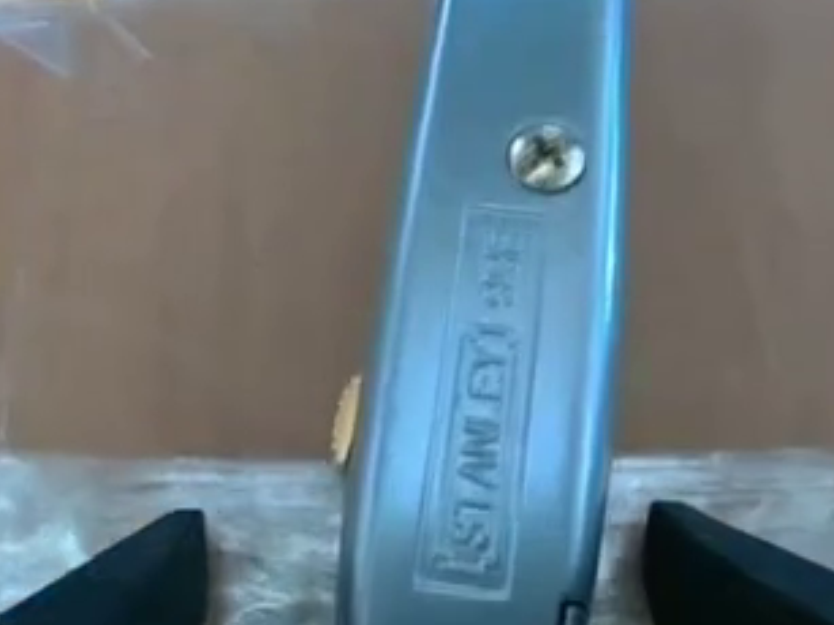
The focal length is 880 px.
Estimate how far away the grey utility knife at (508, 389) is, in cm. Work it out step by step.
True span ≈ 2.7 cm
Edge pixels: (369, 374), (609, 400)
Span in pixels = √((609 - 369)² + (400 - 374)²) = 241 px
Depth = focal length · true span / span in pixels = 880 · 2.7 / 241 = 9.9 cm
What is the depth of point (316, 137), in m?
0.133
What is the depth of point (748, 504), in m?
0.110
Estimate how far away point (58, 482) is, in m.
0.117
